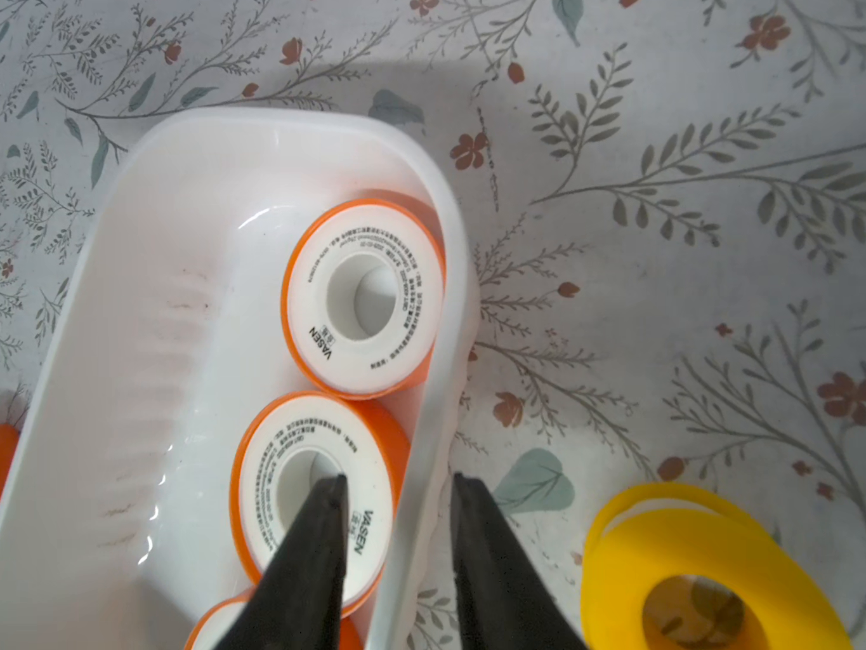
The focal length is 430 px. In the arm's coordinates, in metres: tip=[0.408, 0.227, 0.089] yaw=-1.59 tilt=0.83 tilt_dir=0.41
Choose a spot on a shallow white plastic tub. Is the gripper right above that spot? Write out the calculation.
Shallow white plastic tub: at (109, 352)
Going straight down, the gripper lands at: (423, 491)
Offset right in the image: about -0.152 m
Offset up in the image: about 0.037 m
Image right, in the arm's axes = (cos(yaw), sin(yaw)) = (cos(-1.59), sin(-1.59)) = (-0.019, -1.000)
Image up, in the arm's axes = (-sin(yaw), cos(yaw)) = (1.000, -0.019)
Move = offset right * image right + offset up * image up = -0.152 * (-0.019, -1.000) + 0.037 * (1.000, -0.019) = (0.040, 0.151) m
New position = tip + move = (0.408, 0.227) + (0.040, 0.151) = (0.448, 0.378) m
Length of the move = sqrt(0.040^2 + 0.151^2) = 0.156 m
Lined up (within 0.02 m)? 0.156 >= 0.02, so no
